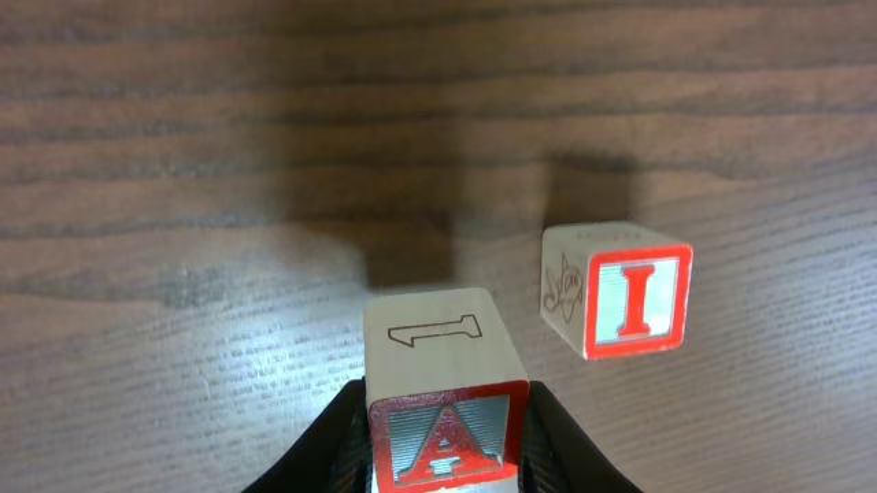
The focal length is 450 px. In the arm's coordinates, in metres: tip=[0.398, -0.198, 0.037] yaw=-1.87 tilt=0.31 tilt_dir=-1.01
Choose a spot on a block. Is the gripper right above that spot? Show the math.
Block: at (446, 377)
Going straight down, the gripper lands at: (437, 404)
Gap right in the picture ≈ -0.001 m
Gap up in the picture ≈ 0.013 m
Picture right, in the arm's axes = (cos(yaw), sin(yaw)) = (cos(-1.87), sin(-1.87)) = (-0.295, -0.956)
Picture up, in the arm's axes = (-sin(yaw), cos(yaw)) = (0.956, -0.295)
Move = gap right × picture right + gap up × picture up = -0.001 × (-0.295, -0.956) + 0.013 × (0.956, -0.295) = (0.013, -0.003) m
Goal = tip + move = (0.398, -0.198) + (0.013, -0.003) = (0.411, -0.201) m
Length of the move = √(0.013² + (-0.003)²) = 0.013 m
Lined up (within 0.02 m)? 0.013 < 0.02, so yes
